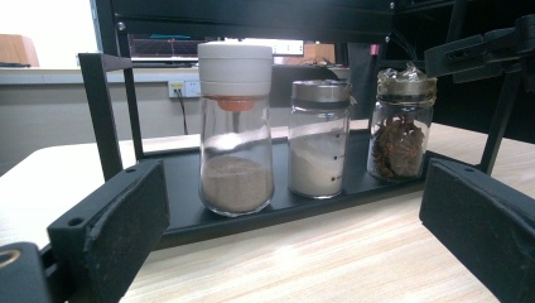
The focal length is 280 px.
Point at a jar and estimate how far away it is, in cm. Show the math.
Pixel: (234, 126)
Edge pixels: (235, 43), (236, 216)
Span in pixels = sqrt((236 - 235)^2 + (216 - 43)^2) = 173 px
True span: about 14.3 cm
Distance = focal length * true span / span in pixels = 280 * 14.3 / 173 = 23.1 cm
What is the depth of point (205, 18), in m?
0.354
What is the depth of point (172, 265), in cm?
21.0
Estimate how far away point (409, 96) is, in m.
0.335
